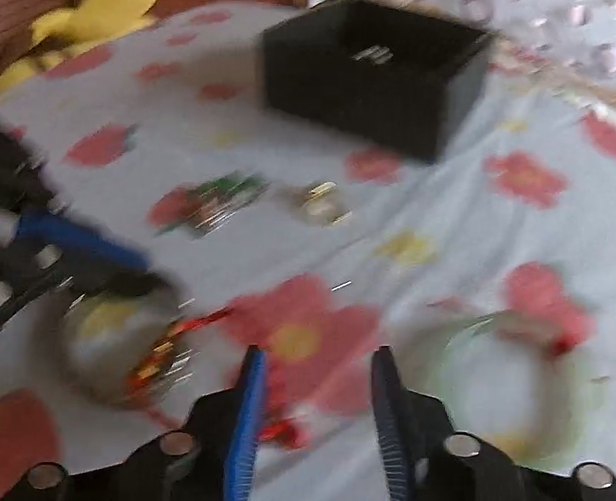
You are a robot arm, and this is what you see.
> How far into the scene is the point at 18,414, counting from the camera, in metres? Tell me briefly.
Maybe 0.141 m.
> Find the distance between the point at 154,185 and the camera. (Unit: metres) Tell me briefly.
Somewhere near 0.237 m.
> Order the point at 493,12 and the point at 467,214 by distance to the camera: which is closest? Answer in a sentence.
Pretty sure it's the point at 467,214.
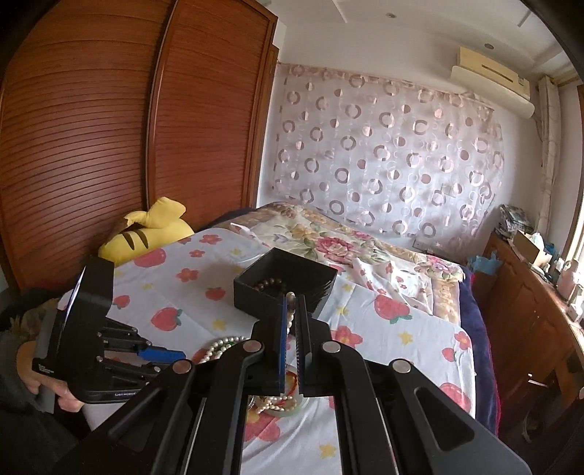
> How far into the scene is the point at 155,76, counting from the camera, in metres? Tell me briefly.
Maybe 0.569 m.
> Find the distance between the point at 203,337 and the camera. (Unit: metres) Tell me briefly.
Somewhere near 0.281 m.
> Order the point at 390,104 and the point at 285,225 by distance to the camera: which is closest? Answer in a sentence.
Pretty sure it's the point at 285,225.
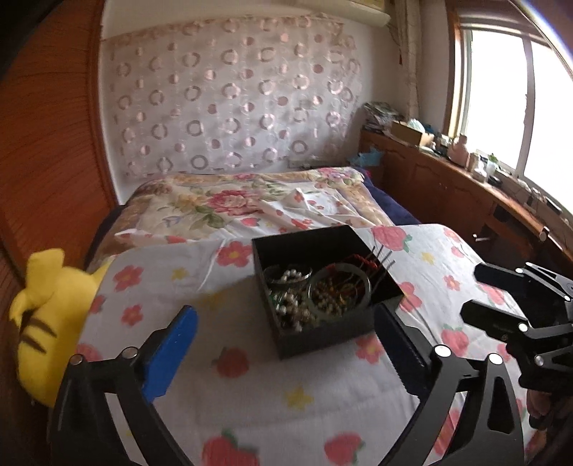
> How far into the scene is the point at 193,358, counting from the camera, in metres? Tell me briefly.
Maybe 0.185 m.
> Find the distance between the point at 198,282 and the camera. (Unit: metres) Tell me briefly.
Somewhere near 0.266 m.
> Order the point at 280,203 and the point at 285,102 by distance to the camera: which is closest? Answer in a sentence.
Pretty sure it's the point at 280,203.
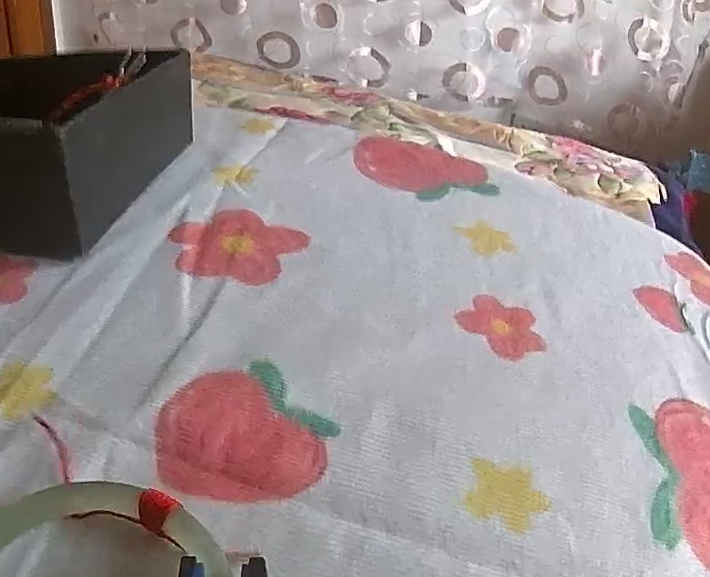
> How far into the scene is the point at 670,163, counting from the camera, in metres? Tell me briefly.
Maybe 1.718 m.
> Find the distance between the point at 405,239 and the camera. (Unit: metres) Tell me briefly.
Somewhere near 0.255 m.
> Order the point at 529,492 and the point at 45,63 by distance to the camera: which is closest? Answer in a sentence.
Pretty sure it's the point at 529,492.
